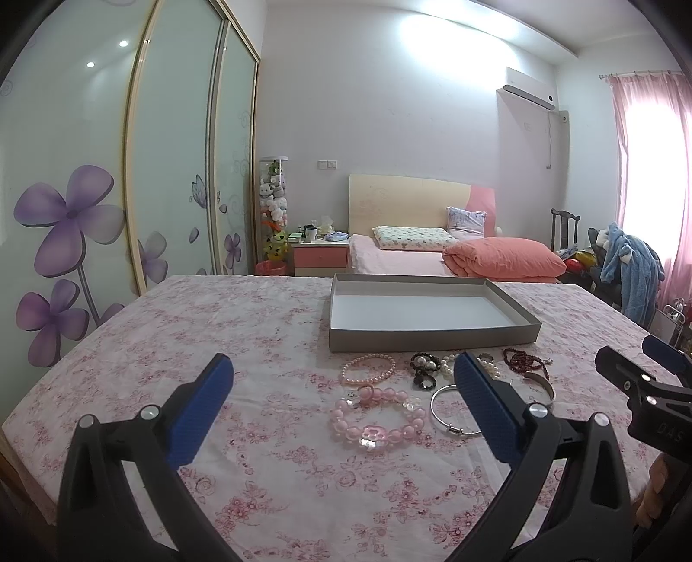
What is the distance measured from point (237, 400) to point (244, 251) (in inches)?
80.92

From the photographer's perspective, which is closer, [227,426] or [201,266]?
[227,426]

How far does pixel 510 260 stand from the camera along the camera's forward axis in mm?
1253

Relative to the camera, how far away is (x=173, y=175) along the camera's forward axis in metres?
1.027

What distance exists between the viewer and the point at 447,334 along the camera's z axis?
0.321 meters

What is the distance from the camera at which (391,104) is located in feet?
6.704

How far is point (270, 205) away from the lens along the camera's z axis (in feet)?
6.980

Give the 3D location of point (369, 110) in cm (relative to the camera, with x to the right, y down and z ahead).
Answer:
(22.6, -157.2, 206.4)

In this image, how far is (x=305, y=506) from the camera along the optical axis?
0.140 m

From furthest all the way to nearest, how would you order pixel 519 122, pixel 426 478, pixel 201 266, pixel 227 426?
pixel 519 122
pixel 201 266
pixel 227 426
pixel 426 478

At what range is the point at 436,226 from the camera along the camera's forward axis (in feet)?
7.801

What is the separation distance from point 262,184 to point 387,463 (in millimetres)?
2238

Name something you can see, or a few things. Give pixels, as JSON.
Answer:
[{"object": "chunky pink bead bracelet", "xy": [375, 418]}, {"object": "slim pink pearl bracelet", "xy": [368, 369]}]

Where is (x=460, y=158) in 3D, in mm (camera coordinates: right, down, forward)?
(1137, -1217, 2227)

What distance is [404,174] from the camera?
228.3cm

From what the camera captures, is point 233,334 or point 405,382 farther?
point 233,334

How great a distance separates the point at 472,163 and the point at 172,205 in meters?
2.556

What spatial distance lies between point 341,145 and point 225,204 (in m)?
1.166
